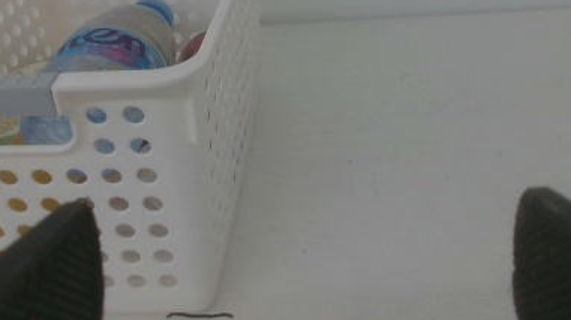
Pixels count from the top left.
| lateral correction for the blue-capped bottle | left |
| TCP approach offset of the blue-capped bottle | 9.9 inches |
